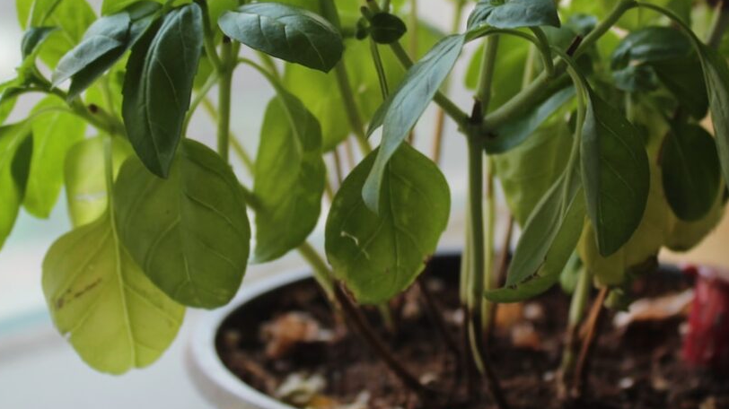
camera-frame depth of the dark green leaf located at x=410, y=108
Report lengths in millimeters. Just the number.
333

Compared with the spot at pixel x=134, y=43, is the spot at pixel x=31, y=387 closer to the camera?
Nope

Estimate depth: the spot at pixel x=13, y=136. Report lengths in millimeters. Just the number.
386

